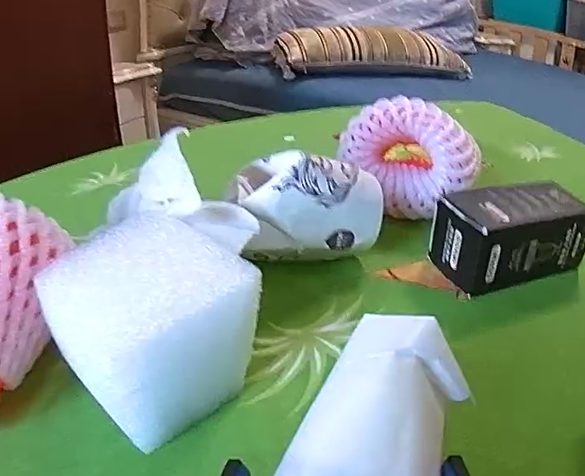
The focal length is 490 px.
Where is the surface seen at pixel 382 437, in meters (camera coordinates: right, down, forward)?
(0.019, 0.042, 0.097)

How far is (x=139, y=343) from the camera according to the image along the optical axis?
14.4 centimetres

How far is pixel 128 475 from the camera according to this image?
5.87 inches

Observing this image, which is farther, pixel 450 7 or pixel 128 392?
pixel 450 7

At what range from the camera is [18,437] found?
0.17m

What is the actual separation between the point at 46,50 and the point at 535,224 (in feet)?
2.36

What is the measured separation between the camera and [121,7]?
176.9cm

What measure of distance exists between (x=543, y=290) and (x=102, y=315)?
8.15 inches

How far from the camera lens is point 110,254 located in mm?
173

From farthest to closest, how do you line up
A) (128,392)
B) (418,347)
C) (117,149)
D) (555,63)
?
(555,63)
(117,149)
(128,392)
(418,347)

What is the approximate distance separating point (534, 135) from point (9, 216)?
1.606 ft

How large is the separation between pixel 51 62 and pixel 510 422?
76.3 centimetres

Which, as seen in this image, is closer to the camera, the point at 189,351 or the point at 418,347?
the point at 418,347

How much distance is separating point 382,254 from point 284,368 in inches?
3.84

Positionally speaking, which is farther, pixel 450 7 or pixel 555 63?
pixel 555 63

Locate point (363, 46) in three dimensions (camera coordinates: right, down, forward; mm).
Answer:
(187, -561, 1356)

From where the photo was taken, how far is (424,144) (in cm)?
28.0

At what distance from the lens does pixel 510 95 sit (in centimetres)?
127.9

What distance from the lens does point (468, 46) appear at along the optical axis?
2.09 m

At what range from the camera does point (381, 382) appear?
0.355ft

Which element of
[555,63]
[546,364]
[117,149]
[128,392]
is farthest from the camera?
[555,63]

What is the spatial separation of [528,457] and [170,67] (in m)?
1.96

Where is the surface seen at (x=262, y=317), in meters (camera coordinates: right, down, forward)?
(-0.014, 0.035, 0.220)
